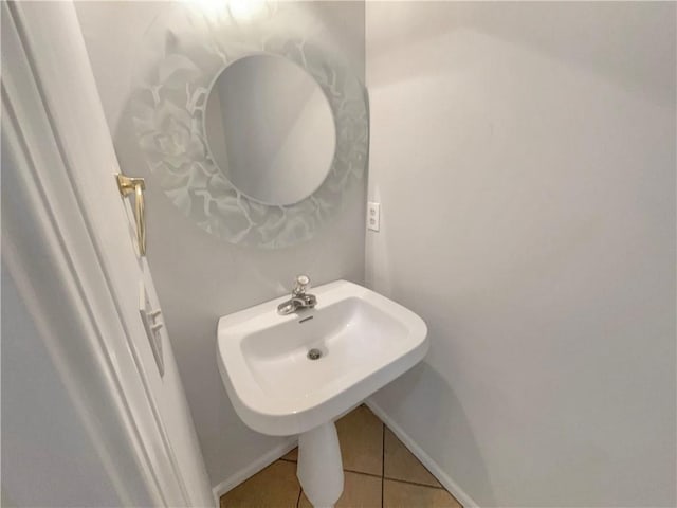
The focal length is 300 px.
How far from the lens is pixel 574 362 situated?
0.74 meters

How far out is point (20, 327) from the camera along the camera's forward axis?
0.69 ft

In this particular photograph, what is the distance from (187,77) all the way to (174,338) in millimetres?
758

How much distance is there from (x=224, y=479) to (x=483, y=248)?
4.49ft

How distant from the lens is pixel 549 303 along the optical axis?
29.7 inches

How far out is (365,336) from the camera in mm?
1109

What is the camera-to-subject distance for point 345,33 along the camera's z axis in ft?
3.28

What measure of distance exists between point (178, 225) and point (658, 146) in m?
1.10

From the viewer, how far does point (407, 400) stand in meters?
1.34

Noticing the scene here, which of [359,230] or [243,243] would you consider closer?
[243,243]

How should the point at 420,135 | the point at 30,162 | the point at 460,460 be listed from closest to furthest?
the point at 30,162
the point at 420,135
the point at 460,460

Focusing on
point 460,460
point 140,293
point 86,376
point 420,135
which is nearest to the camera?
point 86,376

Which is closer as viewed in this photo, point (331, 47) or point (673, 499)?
point (673, 499)

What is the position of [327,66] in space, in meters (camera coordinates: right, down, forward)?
(-0.04, -0.62, 0.98)

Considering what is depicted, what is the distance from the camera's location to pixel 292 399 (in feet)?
2.26

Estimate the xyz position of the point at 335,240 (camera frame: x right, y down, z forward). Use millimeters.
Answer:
(-11, -53, 1187)

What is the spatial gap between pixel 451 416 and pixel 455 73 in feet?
3.82

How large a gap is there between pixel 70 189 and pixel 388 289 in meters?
1.11

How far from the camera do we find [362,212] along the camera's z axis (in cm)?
123

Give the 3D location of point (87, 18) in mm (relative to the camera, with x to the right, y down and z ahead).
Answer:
(-547, -513, 647)

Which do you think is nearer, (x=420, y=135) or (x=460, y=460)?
(x=420, y=135)

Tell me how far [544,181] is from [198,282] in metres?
0.99

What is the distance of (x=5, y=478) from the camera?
23 cm
